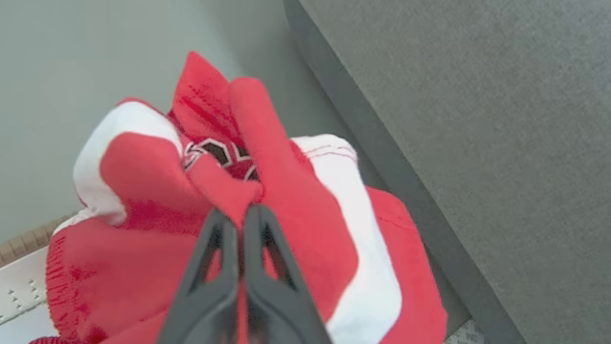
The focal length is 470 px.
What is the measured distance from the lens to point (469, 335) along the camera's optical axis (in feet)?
1.718

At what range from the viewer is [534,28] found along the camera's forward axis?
1.091ft

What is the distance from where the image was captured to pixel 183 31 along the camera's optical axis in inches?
21.47

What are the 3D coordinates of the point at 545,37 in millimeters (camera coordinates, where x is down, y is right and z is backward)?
(-87, 154, -329)

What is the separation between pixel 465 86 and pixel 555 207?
107 millimetres

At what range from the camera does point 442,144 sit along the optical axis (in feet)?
1.347

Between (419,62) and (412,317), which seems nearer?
(412,317)

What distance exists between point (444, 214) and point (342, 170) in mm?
322

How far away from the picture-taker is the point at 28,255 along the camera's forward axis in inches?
9.52

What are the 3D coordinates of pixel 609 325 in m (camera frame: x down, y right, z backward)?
(0.107, 0.211, -0.355)

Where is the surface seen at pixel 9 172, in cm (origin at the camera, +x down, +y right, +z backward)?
(0.0, -26.6, -38.8)

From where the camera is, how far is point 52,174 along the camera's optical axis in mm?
405

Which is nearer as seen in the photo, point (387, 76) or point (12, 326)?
point (12, 326)

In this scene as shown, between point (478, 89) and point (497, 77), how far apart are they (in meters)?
0.017

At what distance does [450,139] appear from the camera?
0.403 metres

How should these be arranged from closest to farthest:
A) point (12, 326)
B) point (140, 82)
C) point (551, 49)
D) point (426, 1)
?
point (12, 326) < point (551, 49) < point (426, 1) < point (140, 82)

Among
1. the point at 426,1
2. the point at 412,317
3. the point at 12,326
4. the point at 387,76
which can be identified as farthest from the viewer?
the point at 387,76

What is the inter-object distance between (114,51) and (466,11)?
348 millimetres

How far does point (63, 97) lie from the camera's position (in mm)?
442

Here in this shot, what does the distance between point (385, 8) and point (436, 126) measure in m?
0.107

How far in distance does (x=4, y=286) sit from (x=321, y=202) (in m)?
0.223

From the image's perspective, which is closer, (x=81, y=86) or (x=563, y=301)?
(x=563, y=301)

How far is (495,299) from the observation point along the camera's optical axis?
17.09 inches
